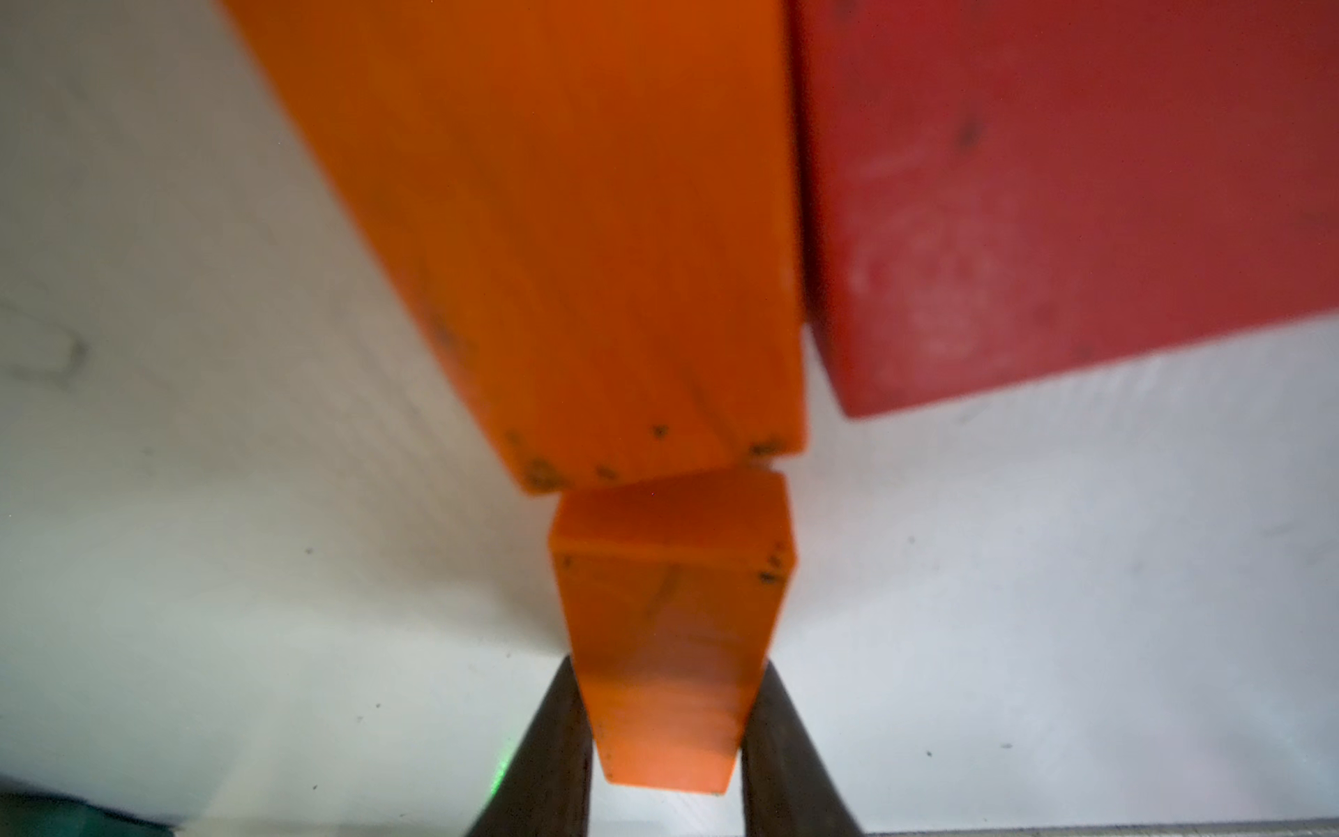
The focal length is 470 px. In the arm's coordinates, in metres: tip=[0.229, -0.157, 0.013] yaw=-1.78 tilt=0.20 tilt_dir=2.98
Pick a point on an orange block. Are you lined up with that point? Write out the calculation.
Orange block: pixel (662, 672)
Going straight down, the gripper lands at: (667, 681)
Gap right in the image ≈ -0.001 m
Gap up in the image ≈ 0.027 m
Image right, in the arm's axes = (cos(yaw), sin(yaw)) = (cos(-1.78), sin(-1.78)) = (-0.208, -0.978)
Image up, in the arm's axes = (-sin(yaw), cos(yaw)) = (0.978, -0.208)
Move = gap right × image right + gap up × image up = -0.001 × (-0.208, -0.978) + 0.027 × (0.978, -0.208) = (0.027, -0.005) m
Target = tip + move = (0.229, -0.157) + (0.027, -0.005) = (0.256, -0.162) m
Distance to move = √(0.027² + (-0.005)²) = 0.027 m
Lined up (within 0.02 m)? 0.027 ≥ 0.02, so no
